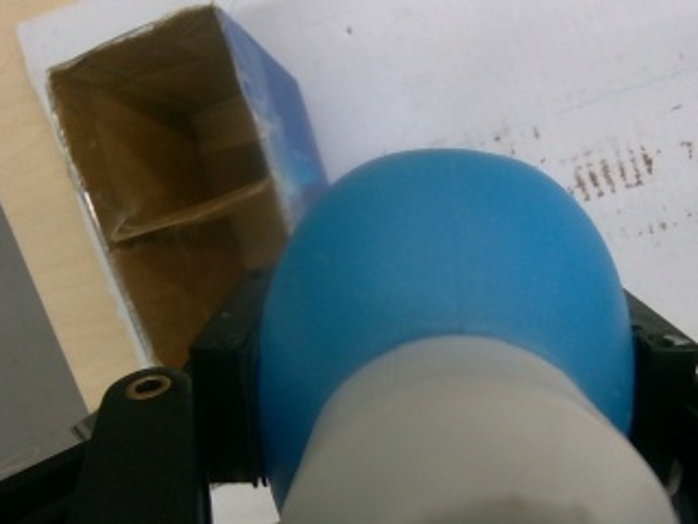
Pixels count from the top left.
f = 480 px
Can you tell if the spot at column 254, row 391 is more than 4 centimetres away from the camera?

Yes

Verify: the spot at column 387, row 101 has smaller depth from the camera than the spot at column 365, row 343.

No

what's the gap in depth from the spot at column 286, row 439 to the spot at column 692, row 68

About 28.6 centimetres

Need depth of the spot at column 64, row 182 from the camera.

About 45.0 centimetres

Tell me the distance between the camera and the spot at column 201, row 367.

About 7.6 centimetres

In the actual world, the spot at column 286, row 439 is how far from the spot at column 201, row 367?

About 1.8 centimetres

